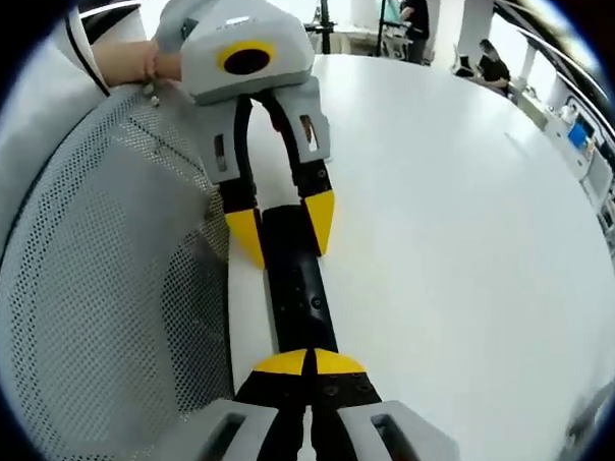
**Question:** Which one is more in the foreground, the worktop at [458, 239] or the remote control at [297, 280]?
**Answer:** remote control

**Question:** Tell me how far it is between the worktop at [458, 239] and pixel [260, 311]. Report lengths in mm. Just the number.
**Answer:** 189

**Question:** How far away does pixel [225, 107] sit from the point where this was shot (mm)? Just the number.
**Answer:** 117

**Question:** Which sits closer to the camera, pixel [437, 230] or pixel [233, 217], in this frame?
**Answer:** pixel [233, 217]

